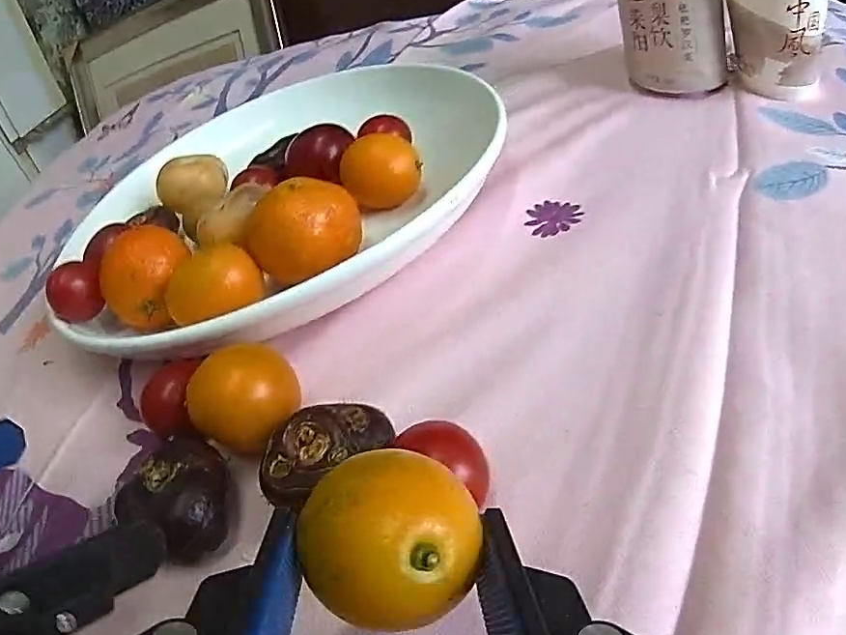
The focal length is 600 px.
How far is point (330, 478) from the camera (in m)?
0.11
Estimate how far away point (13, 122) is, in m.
1.19
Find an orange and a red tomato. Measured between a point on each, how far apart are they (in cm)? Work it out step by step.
Orange: pixel (388, 534), depth ≈ 10.1 cm
Red tomato: pixel (447, 443), depth ≈ 15.7 cm
Offset across the image ≈ 1.8 cm
Depth offset = 15.7 − 10.1 = 5.6 cm
Straight-line distance = √(offset across the image² + depth offset²) = √(1.8² + 5.6²) = 5.9 cm
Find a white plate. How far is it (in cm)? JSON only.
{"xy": [453, 111], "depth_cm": 29.8}
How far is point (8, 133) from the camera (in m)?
1.19
